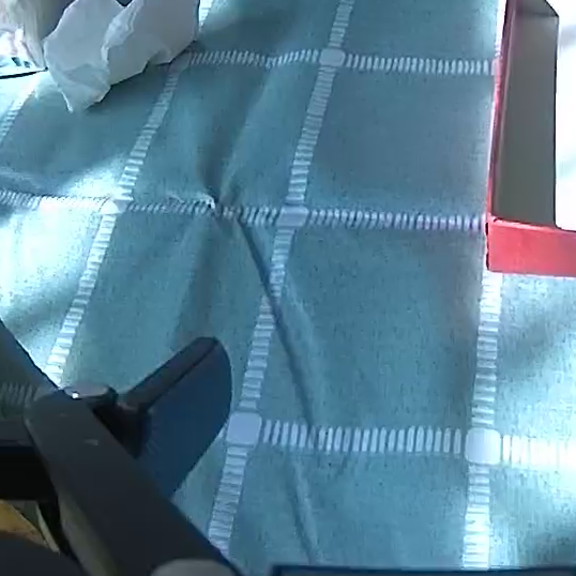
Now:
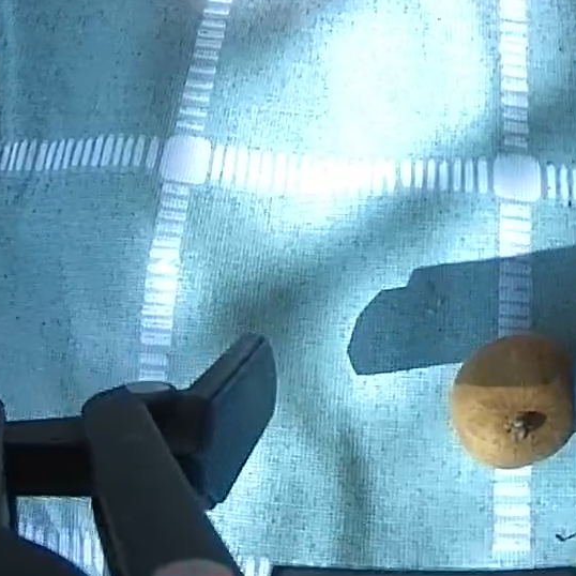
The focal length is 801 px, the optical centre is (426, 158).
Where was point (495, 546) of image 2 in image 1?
out of view
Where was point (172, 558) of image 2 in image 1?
on the gripper
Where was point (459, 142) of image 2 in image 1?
out of view
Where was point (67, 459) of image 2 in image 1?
on the gripper
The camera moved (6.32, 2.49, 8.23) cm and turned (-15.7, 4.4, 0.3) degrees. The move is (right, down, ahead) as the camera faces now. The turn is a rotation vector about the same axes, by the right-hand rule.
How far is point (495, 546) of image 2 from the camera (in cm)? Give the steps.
Same point in image 1: out of view, so can't triangulate
Estimated depth: about 16.7 cm
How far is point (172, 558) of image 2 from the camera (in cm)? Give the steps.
Same point in image 1: it moves with the camera, so can't triangulate
Estimated depth: about 6.4 cm
